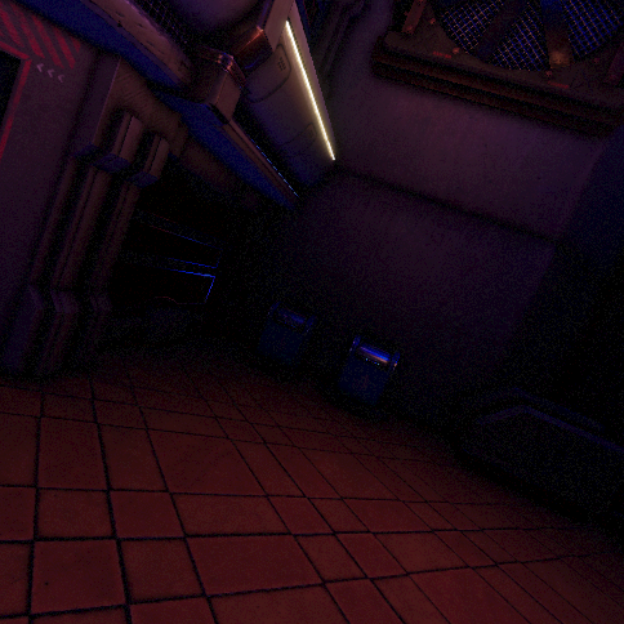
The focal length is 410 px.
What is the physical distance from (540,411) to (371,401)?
99.3 inches

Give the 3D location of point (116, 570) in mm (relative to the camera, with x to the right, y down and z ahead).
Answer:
(-1072, 1412, 2165)

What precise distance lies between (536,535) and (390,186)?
6.19 metres

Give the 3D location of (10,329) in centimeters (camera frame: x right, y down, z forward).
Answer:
(-273, 16, 351)

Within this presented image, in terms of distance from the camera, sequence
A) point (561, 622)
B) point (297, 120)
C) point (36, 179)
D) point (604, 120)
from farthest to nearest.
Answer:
1. point (604, 120)
2. point (297, 120)
3. point (561, 622)
4. point (36, 179)

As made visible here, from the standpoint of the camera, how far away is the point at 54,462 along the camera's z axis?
274 cm

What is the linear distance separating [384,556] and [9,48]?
16.4 feet

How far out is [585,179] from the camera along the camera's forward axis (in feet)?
25.5

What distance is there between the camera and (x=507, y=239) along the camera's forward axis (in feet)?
26.2

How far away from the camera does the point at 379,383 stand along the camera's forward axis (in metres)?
7.33

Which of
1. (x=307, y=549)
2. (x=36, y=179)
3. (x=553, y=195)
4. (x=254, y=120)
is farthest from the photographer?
(x=553, y=195)

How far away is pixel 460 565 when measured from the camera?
150 inches

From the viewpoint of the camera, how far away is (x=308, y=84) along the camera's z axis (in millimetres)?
5528

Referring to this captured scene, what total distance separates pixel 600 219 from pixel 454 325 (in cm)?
351

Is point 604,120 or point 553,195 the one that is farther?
point 553,195

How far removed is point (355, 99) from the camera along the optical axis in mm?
8391

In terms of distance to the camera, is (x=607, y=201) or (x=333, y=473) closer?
(x=333, y=473)

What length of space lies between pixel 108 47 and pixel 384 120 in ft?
20.3

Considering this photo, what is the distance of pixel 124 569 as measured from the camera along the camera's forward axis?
2195mm

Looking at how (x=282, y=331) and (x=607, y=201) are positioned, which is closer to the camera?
(x=282, y=331)

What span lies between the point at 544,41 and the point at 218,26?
6509 mm

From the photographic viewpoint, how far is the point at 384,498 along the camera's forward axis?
175 inches

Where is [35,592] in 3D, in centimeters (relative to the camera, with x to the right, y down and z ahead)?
(-132, 134, 185)
